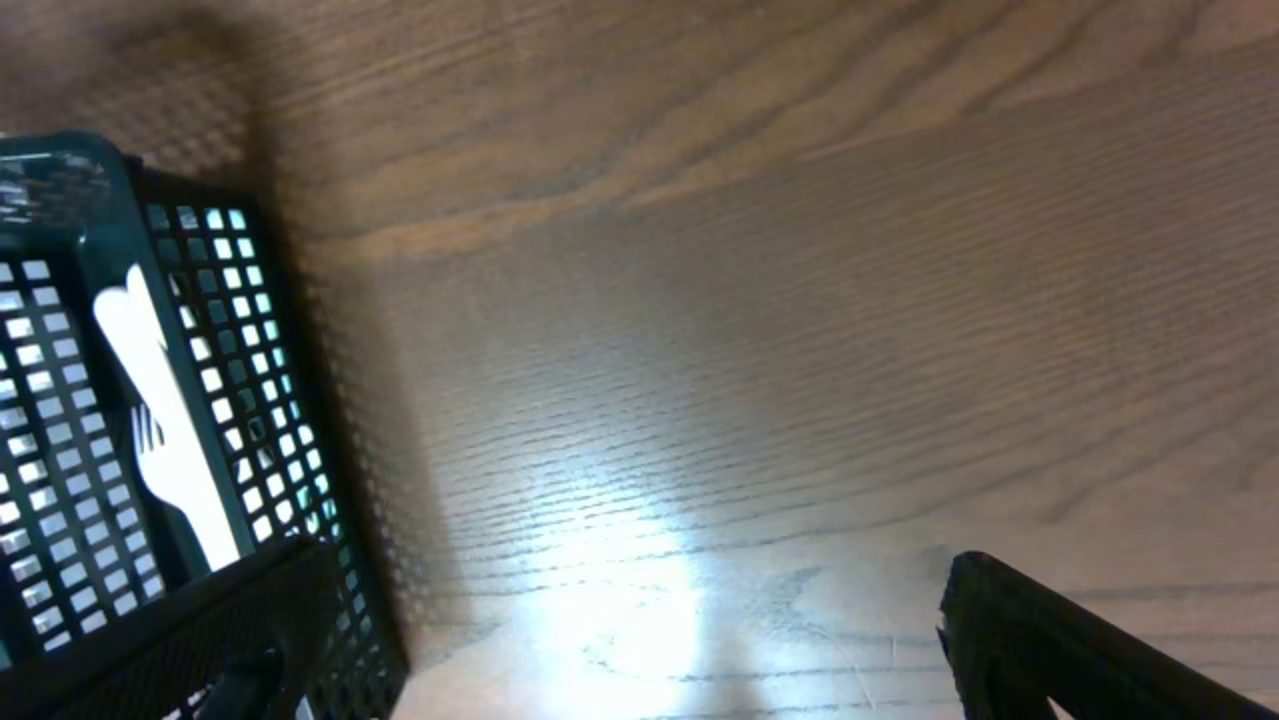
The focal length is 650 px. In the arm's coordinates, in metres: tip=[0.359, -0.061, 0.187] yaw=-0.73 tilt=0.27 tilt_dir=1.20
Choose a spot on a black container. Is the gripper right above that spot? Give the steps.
Black container: at (76, 183)
Going straight down, the gripper lands at: (679, 359)
Offset right in the picture ≈ -0.227 m
Offset up in the picture ≈ 0.073 m
Picture right, in the arm's axes = (cos(yaw), sin(yaw)) = (cos(-0.73), sin(-0.73)) = (0.745, -0.667)
Picture up, in the arm's axes = (-sin(yaw), cos(yaw)) = (0.667, 0.745)
Move = offset right × picture right + offset up × picture up = -0.227 × (0.745, -0.667) + 0.073 × (0.667, 0.745) = (-0.120, 0.206) m
Target = tip + move = (0.359, -0.061) + (-0.120, 0.206) = (0.239, 0.145) m
Distance to move = √((-0.120)² + 0.206²) = 0.238 m
Lined up (within 0.02 m)? 0.238 ≥ 0.02, so no
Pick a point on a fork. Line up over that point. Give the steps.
Fork: at (162, 453)
Going straight down, the gripper lands at: (679, 359)
Offset right in the picture ≈ -0.253 m
Offset up in the picture ≈ -0.050 m
Picture right, in the arm's axes = (cos(yaw), sin(yaw)) = (cos(-0.73), sin(-0.73)) = (0.745, -0.667)
Picture up, in the arm's axes = (-sin(yaw), cos(yaw)) = (0.667, 0.745)
Move = offset right × picture right + offset up × picture up = -0.253 × (0.745, -0.667) + (-0.050) × (0.667, 0.745) = (-0.222, 0.132) m
Target = tip + move = (0.359, -0.061) + (-0.222, 0.132) = (0.137, 0.071) m
Distance to move = √((-0.222)² + 0.132²) = 0.258 m
Lined up to begin with (within 0.02 m)? 0.258 ≥ 0.02, so no
